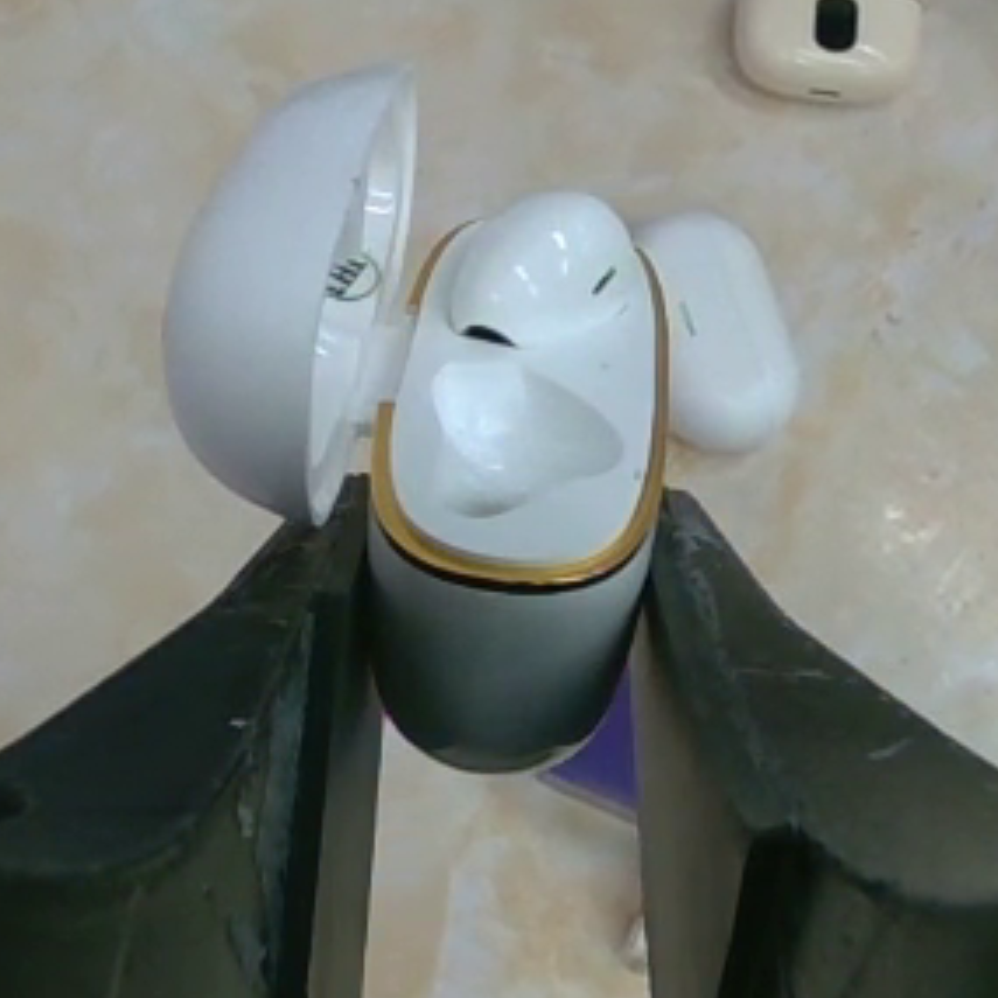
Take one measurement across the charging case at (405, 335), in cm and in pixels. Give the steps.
Physical span ≈ 5.1 cm
Edge pixels: (254, 131), (629, 637)
Apparent span = √((629 - 254)² + (637 - 131)²) = 630 px
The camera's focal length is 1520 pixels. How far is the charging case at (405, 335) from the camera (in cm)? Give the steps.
Depth = focal length × physical span / apparent span = 1520 × 5.1 / 630 = 12.3 cm
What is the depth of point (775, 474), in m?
0.405
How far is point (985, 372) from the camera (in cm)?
41.7
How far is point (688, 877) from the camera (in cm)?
9.0
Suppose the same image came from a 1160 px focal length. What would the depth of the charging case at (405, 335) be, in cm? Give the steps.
Depth = focal length × physical span / apparent span = 1160 × 5.1 / 630 = 9.4 cm
